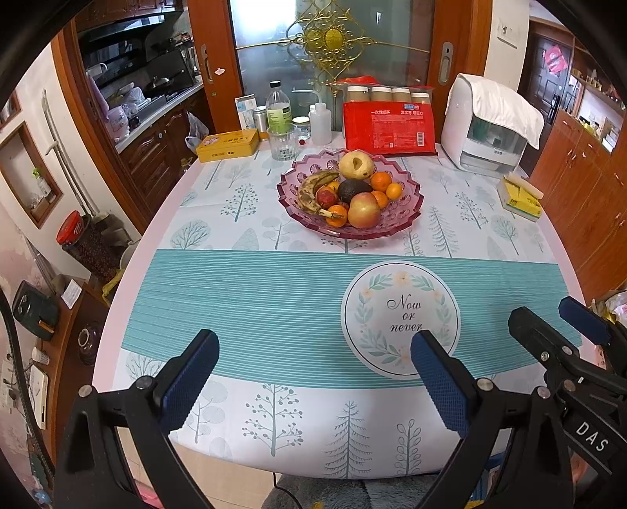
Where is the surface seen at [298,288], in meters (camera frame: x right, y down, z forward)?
(-0.021, 0.037, 0.392)

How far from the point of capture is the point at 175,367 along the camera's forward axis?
0.078 metres

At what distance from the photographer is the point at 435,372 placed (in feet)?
0.275

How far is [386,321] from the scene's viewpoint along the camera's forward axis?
35.3 cm

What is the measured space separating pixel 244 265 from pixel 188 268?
118 mm

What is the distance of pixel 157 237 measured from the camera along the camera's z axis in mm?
479

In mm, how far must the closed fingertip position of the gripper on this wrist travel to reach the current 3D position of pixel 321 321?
234

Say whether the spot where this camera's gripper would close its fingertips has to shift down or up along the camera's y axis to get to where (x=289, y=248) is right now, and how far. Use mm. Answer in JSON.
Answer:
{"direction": "up", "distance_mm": 65}

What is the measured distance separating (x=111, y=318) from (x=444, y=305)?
2.106 feet

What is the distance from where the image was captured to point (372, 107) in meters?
0.505

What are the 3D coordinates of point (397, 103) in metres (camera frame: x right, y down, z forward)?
(0.226, -0.430, 0.503)

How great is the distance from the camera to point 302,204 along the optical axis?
425mm

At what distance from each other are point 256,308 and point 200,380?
0.947 feet

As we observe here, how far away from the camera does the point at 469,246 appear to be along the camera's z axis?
428 mm

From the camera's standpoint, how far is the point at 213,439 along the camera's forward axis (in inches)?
10.03

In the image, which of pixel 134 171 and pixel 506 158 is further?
pixel 134 171

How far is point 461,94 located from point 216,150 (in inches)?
28.76

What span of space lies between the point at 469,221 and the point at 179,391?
0.596 metres

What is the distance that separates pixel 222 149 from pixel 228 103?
209 millimetres

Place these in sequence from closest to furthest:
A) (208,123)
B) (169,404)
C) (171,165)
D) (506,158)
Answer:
(169,404)
(506,158)
(171,165)
(208,123)

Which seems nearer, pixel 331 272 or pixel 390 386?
pixel 390 386

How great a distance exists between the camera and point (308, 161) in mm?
499

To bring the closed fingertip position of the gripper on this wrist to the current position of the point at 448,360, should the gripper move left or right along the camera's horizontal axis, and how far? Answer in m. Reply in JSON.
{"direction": "right", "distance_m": 0.055}

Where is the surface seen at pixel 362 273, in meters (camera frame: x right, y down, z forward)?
(0.085, 0.013, 0.404)

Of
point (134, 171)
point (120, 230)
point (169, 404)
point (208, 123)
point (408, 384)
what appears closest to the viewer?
point (169, 404)

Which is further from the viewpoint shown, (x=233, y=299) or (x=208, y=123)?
(x=208, y=123)

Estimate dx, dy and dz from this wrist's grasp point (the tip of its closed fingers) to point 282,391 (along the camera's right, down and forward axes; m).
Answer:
(-0.040, 0.139, 0.170)
